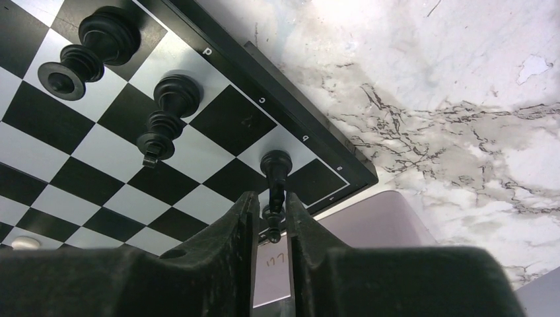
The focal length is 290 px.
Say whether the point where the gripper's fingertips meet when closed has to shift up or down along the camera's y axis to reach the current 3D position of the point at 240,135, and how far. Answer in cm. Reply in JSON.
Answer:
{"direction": "up", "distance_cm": 3.2}

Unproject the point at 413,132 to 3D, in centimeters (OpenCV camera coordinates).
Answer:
(7.9, -1.7, 17.2)

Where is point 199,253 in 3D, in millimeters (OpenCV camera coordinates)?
(-20, 23, 69)

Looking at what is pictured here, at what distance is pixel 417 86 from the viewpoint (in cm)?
15.0

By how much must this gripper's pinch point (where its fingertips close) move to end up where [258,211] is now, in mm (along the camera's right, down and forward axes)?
(-8, 10, 13)

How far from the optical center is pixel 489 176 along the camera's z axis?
0.664 feet

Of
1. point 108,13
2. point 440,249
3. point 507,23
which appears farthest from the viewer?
point 507,23

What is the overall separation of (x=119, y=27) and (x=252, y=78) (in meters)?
0.054

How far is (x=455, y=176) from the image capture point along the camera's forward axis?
201 mm

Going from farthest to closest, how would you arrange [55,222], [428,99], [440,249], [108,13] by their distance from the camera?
[55,222] > [428,99] > [108,13] > [440,249]

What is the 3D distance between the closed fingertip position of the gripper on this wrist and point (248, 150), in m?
0.028

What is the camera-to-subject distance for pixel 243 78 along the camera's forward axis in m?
0.127

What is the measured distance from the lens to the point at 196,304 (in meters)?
0.056

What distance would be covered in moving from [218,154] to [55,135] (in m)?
0.082

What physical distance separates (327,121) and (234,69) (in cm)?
6.1

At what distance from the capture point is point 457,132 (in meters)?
0.173

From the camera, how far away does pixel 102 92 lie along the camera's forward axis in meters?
0.129

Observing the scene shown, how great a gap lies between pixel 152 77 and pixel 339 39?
86 millimetres

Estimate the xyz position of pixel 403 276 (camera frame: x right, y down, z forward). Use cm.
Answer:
(1.3, 1.3, 3.1)

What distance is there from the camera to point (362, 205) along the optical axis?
214 mm

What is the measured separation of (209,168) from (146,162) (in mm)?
66

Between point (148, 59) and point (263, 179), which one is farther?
point (263, 179)

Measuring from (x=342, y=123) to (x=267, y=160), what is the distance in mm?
49

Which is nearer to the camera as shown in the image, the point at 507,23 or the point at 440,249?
the point at 440,249

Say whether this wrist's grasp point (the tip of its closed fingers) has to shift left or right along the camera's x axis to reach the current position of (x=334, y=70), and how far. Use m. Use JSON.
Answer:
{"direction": "right", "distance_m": 0.032}

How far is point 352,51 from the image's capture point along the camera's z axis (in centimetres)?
13.7

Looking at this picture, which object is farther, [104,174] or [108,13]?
[104,174]
